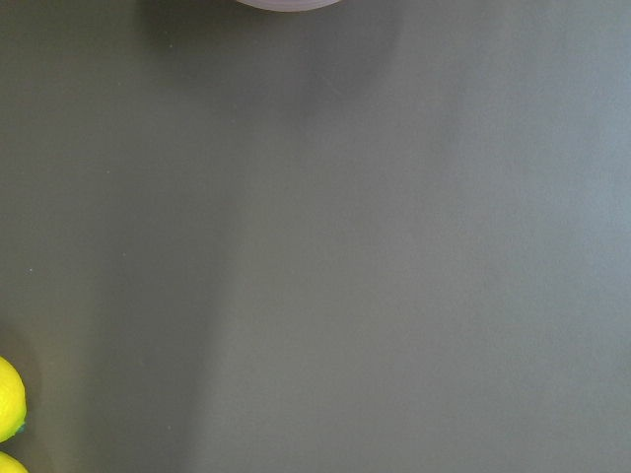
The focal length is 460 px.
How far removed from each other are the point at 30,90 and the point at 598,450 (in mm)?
541

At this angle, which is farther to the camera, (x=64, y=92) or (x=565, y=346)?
(x=565, y=346)

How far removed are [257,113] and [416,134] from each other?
0.416 ft

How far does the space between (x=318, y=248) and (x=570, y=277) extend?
0.208 metres

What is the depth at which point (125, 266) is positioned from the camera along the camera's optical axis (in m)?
0.353

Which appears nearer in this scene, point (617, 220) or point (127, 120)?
point (127, 120)

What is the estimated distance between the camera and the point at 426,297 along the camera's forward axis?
1.206 ft

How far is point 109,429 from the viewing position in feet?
1.166

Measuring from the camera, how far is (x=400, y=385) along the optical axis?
1.207 ft

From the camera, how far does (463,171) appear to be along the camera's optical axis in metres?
0.367

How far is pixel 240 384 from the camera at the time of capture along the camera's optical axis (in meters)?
0.361

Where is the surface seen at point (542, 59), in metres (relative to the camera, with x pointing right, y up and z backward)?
(0.183, 0.142, -0.369)

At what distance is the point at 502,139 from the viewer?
14.51 inches

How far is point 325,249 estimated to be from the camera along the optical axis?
362 mm

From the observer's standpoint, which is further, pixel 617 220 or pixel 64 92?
pixel 617 220

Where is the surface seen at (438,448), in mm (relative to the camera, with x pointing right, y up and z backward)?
(99, -174, -371)

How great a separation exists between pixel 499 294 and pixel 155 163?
0.293 m

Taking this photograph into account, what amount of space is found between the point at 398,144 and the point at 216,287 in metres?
0.184

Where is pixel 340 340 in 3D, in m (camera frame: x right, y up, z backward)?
(0.019, -0.084, -0.364)

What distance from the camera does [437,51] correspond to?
0.364m

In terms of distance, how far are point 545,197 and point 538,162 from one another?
1.16 inches
